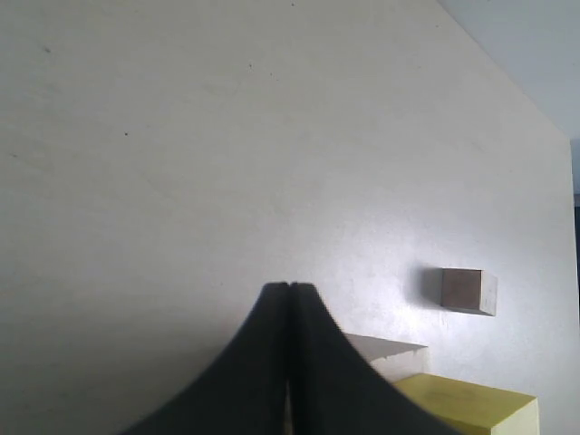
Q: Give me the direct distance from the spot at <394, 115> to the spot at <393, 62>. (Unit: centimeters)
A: 5.2 centimeters or so.
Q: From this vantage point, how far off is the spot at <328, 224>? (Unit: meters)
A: 0.334 meters, roughly.
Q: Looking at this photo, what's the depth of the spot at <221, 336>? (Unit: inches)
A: Somewhere near 10.0 inches.
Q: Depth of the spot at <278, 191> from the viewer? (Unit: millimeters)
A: That's 298 millimeters.
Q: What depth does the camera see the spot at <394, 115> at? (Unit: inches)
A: It's roughly 16.5 inches from the lens.
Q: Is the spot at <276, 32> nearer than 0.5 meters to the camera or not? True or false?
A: True
